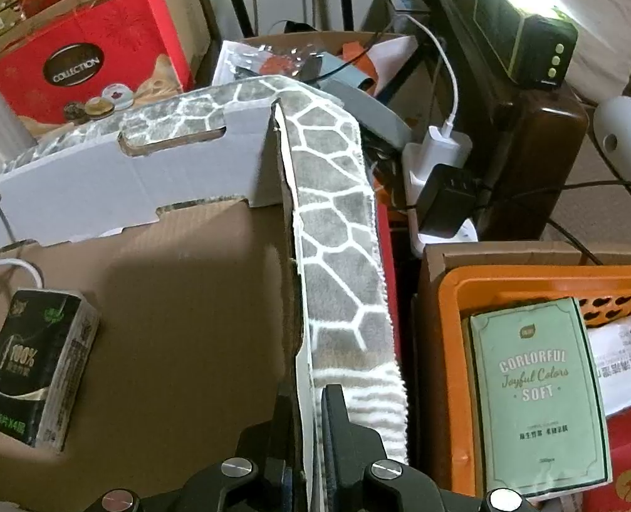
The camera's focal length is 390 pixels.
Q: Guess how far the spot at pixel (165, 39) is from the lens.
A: Roughly 50.8 centimetres.
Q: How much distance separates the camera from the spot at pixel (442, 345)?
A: The camera is 22.7 centimetres from the spot at pixel (442, 345).
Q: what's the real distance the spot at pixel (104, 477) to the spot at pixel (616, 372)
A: About 35.3 centimetres.
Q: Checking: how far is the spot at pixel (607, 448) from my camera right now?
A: Depth: 15.7 centimetres.
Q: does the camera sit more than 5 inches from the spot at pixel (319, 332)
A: yes
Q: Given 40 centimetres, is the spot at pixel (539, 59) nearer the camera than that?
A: yes
